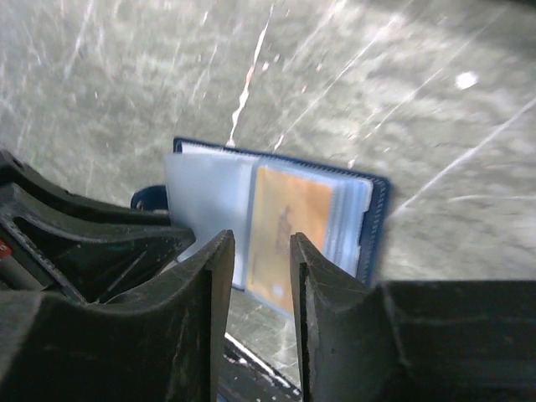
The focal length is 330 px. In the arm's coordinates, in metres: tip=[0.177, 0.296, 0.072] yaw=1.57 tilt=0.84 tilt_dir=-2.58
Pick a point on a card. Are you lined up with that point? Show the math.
Card: pixel (291, 204)
Spot straight below the gripper: (316, 212)
Offset right in the image ≈ -0.017 m
Offset up in the image ≈ 0.003 m
Image right, in the arm's axes = (cos(yaw), sin(yaw)) = (cos(1.57), sin(1.57)) = (0.001, 1.000)
Image up, in the arm's axes = (-sin(yaw), cos(yaw)) = (-1.000, 0.001)
Move = offset right * image right + offset up * image up = -0.017 * (0.001, 1.000) + 0.003 * (-1.000, 0.001) = (-0.003, -0.017) m
New position = tip + move = (0.177, 0.296) + (-0.003, -0.017) = (0.174, 0.279) m
Length of the move = sqrt((-0.003)^2 + (-0.017)^2) = 0.017 m
Lined up (within 0.02 m)? 0.017 < 0.02, so yes
